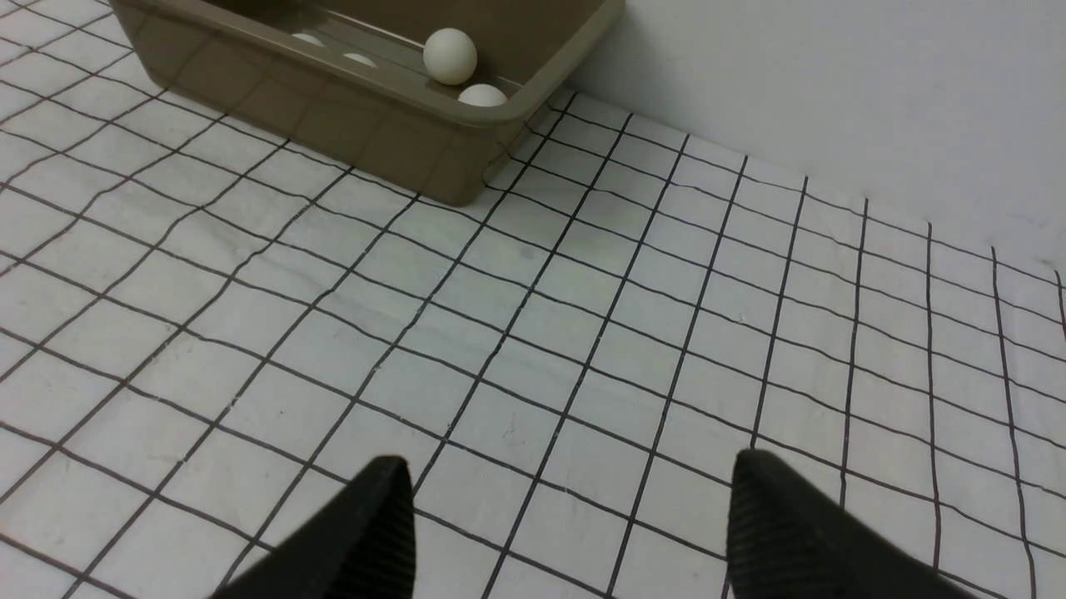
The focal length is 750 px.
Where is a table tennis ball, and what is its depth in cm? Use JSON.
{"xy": [450, 55], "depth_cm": 56.1}
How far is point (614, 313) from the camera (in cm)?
44.4
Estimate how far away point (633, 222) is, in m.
0.509
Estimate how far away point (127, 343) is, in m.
0.365
